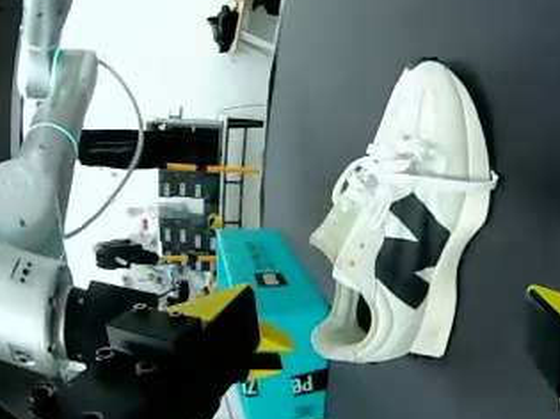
> What distance separates the surface at column 232, row 206 from the camera (metres)? Return JSON.
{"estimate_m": 3.60}
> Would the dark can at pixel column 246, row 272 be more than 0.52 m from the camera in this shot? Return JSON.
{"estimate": null}
